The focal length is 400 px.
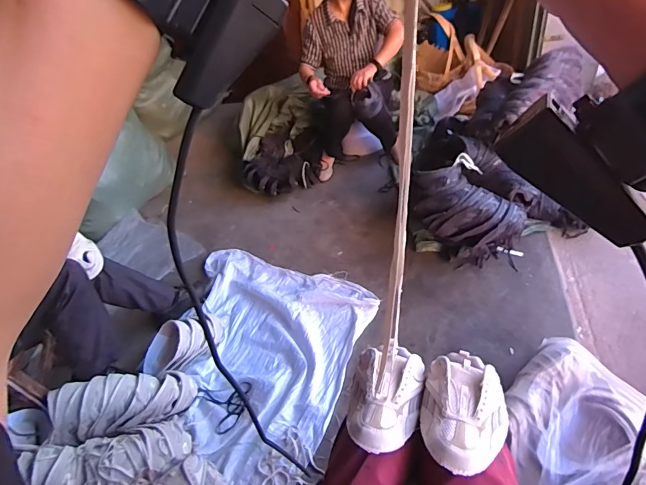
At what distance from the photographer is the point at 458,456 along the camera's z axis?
0.558m

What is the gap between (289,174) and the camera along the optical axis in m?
1.843

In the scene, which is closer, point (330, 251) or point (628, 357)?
point (628, 357)

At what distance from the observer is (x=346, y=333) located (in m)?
1.321

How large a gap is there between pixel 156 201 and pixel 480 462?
186.2 cm

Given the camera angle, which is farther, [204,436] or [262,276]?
[262,276]

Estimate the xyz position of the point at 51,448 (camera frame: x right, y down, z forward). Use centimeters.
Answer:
(-67.3, 51.0, 98.7)

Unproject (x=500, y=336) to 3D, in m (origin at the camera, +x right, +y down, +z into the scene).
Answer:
(0.549, 0.289, 1.232)

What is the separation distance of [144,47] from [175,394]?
3.660 feet

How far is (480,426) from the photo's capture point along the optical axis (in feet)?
1.965

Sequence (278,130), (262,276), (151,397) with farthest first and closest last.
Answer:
(278,130) > (262,276) > (151,397)

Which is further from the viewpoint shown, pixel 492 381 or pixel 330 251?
pixel 330 251

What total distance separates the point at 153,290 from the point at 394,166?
4.240 feet

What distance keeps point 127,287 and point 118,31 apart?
3.992ft

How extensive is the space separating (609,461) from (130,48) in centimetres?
102.5

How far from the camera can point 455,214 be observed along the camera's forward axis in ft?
4.455

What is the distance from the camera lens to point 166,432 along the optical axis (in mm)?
1034

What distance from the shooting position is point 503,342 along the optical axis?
47.65 inches

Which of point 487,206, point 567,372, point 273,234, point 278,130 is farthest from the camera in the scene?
point 278,130

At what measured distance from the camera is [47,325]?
97.2 centimetres

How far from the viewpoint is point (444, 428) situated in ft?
1.951

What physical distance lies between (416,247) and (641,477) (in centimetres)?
93.4

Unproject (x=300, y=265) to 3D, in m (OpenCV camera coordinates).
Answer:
(-0.090, 0.092, 1.594)
